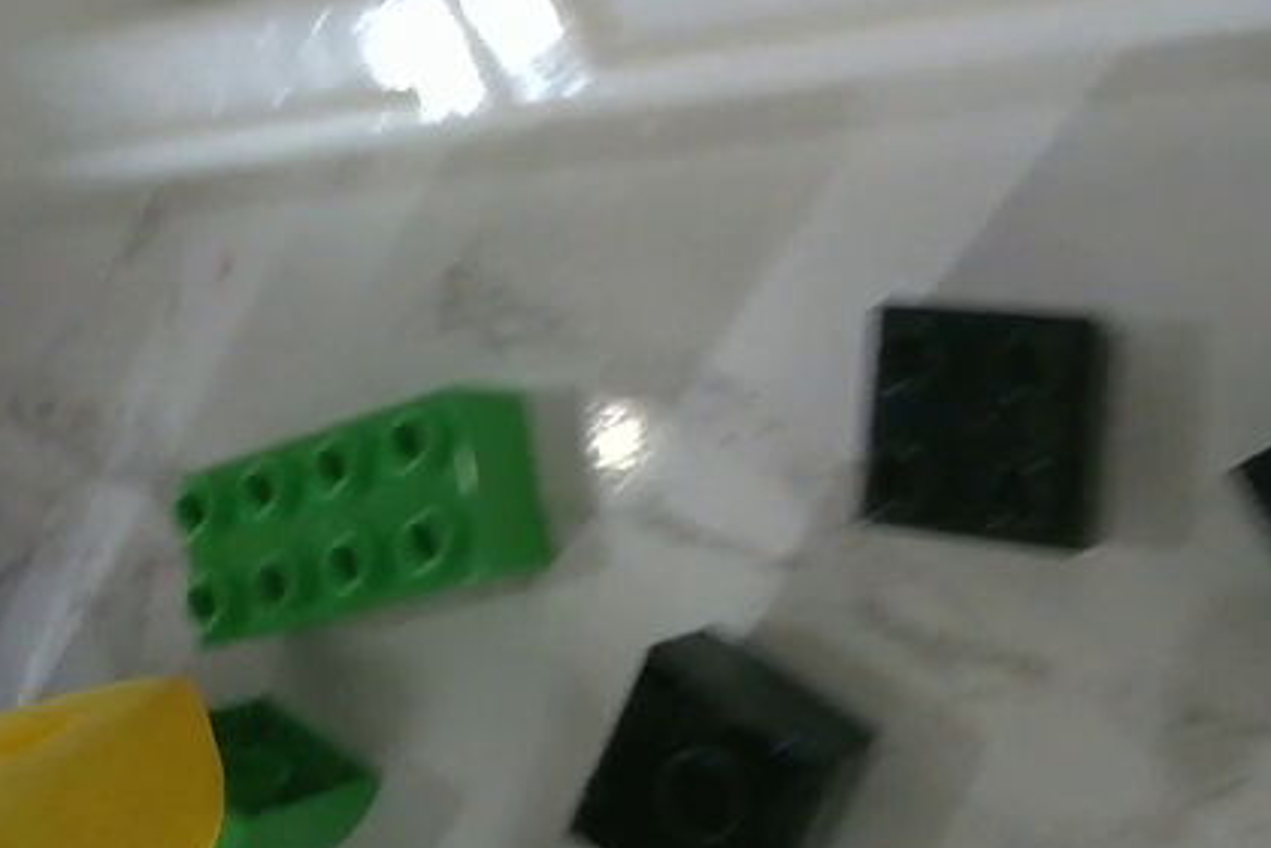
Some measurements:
Which way would a fan aimed from the black brick at pixel (718, 782) at the green brick at pixel (364, 510) push the air, left or right as seen by the camera?
(A) right
(B) left
B
If the black brick at pixel (718, 782) were stacked directly on top of the green brick at pixel (364, 510), which way would the black brick at pixel (718, 782) have to shift sideways in the image: left or right?
(A) left
(B) right
A
